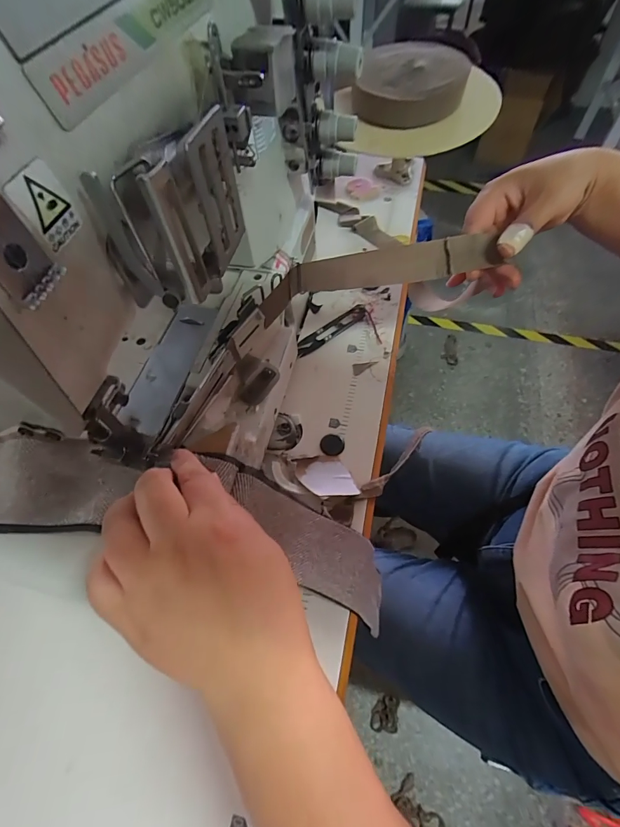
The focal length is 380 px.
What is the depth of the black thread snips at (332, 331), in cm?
44.8
